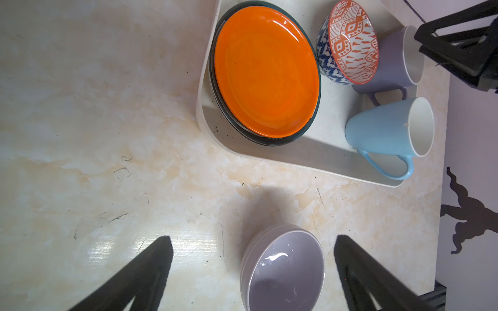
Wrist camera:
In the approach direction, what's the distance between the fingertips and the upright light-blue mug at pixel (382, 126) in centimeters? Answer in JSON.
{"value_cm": 19.3}
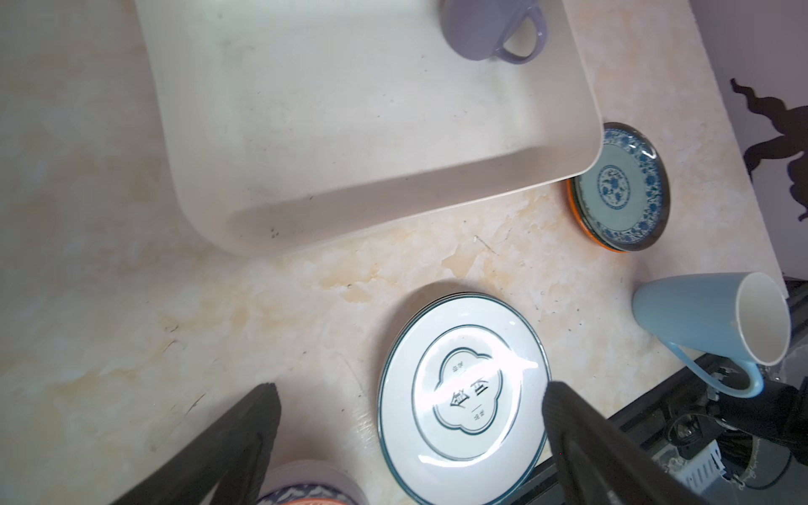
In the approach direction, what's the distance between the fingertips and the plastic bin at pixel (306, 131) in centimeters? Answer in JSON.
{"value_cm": 22.8}
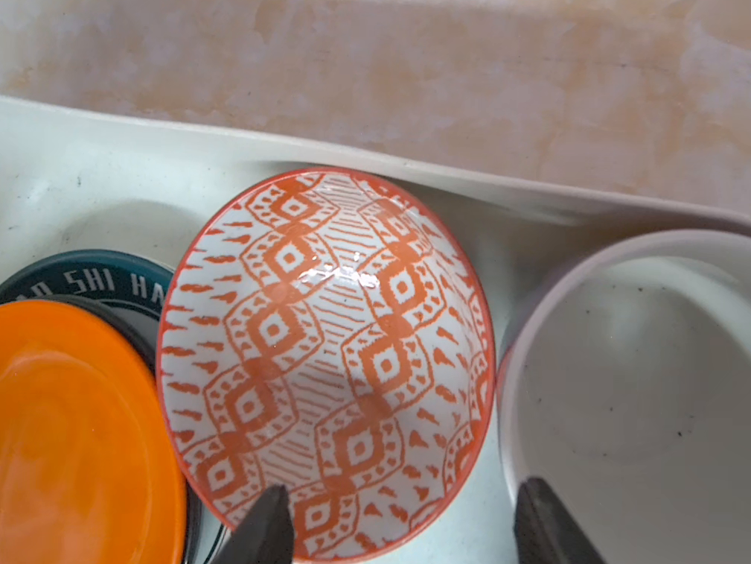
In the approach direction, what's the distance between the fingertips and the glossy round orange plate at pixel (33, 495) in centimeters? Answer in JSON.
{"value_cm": 8.6}
